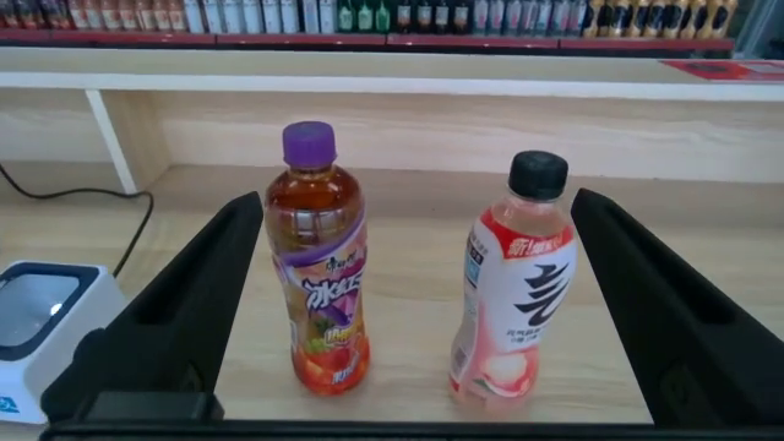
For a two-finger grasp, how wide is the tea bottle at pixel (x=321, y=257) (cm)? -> 5.7
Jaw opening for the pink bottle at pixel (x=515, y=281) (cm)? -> 6.2
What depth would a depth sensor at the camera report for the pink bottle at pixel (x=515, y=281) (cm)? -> 23.3
